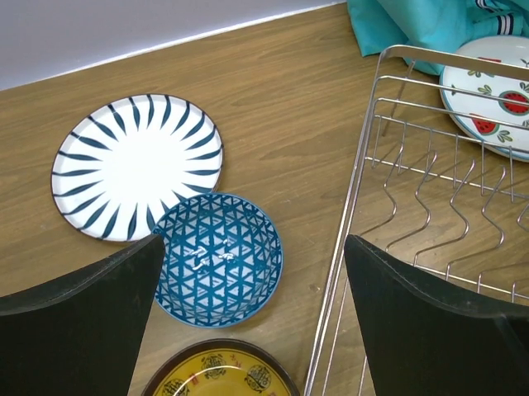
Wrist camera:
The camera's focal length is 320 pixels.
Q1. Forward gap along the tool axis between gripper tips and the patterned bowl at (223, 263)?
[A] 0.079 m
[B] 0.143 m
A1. [A]

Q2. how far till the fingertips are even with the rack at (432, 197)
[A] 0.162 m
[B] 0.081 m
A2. [A]

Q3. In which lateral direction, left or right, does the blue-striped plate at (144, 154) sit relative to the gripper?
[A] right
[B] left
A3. [B]

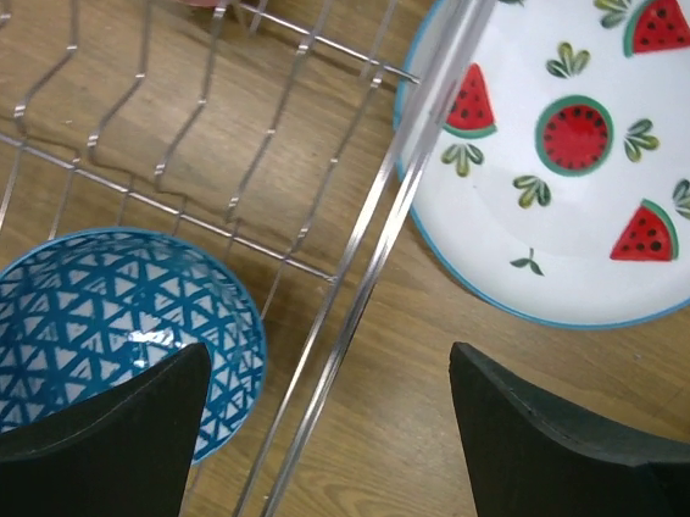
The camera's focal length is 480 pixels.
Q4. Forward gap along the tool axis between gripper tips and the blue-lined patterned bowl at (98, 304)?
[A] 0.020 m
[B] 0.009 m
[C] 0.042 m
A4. [C]

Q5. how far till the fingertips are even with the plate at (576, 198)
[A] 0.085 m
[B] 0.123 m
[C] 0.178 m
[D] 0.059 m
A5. [B]

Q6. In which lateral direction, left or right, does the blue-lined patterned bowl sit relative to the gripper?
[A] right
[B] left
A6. [B]

